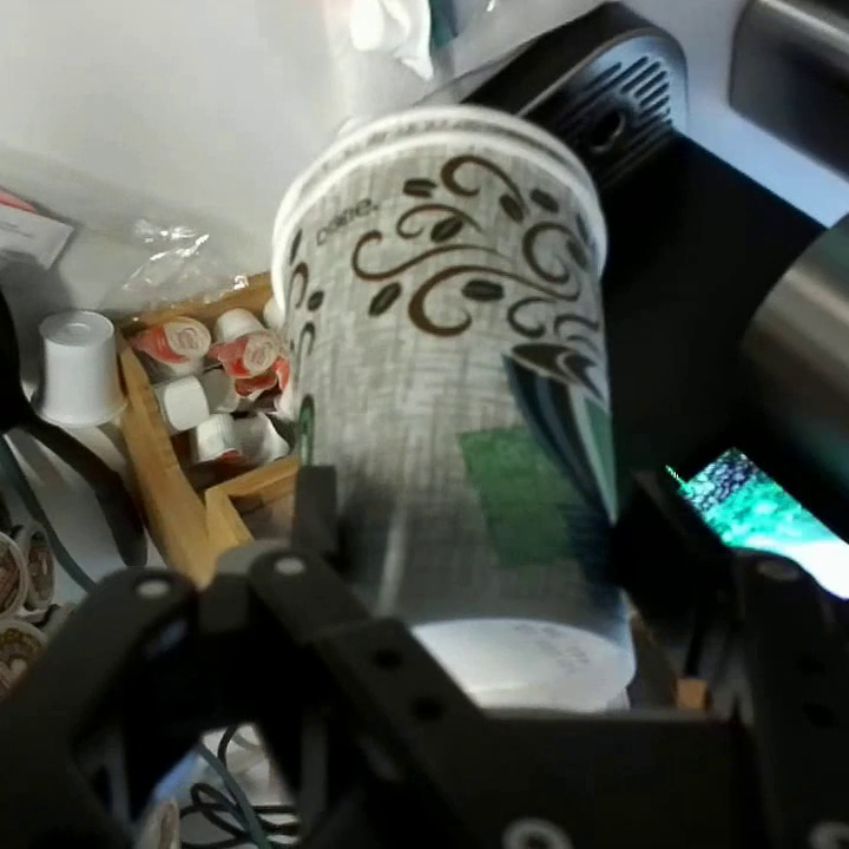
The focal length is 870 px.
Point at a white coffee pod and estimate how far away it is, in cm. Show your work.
Location: (83, 399)
Edge pixels: (80, 311), (80, 426)
Apparent size = 426 - 311 = 115 px
Physical size ≈ 5.9 cm
Depth = focal length × physical size / apparent size = 870 × 5.9 / 115 = 44.6 cm
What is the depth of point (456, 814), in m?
0.072
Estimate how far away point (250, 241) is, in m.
0.483
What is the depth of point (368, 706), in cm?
8.8
